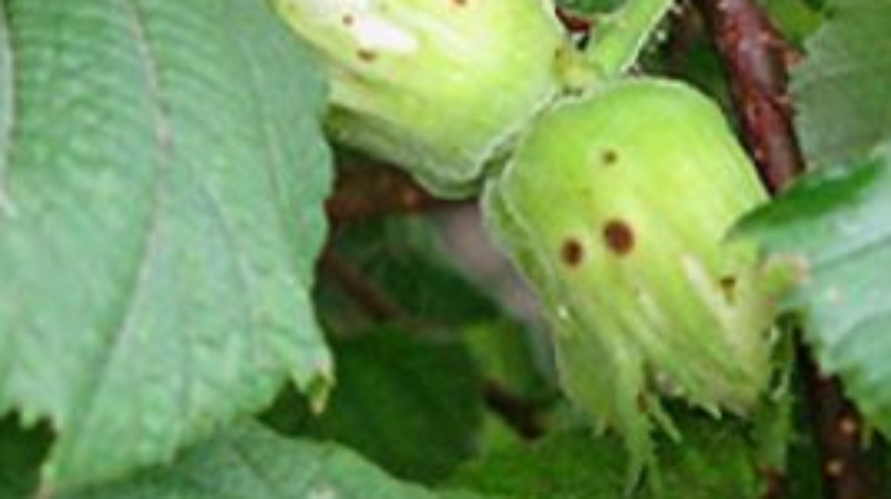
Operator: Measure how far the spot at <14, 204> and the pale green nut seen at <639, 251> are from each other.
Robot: Approximately 1.6 in.
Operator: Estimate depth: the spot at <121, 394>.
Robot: Approximately 9.9 in.
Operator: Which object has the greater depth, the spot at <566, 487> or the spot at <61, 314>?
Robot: The spot at <566, 487>.
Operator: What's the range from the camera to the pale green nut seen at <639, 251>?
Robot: Approximately 10.7 in.
